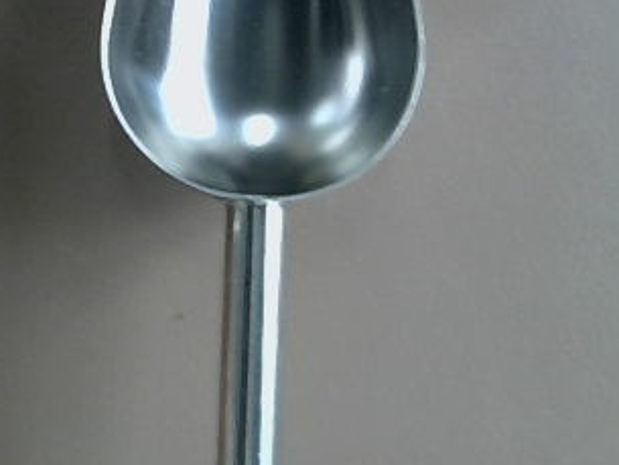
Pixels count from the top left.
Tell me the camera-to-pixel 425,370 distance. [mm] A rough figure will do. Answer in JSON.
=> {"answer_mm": 338}
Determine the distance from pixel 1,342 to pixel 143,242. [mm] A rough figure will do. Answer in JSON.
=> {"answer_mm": 60}
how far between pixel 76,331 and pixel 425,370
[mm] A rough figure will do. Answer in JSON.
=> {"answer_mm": 121}
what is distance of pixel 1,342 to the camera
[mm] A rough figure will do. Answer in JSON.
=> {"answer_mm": 316}
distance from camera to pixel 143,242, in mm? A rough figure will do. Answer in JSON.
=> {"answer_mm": 320}
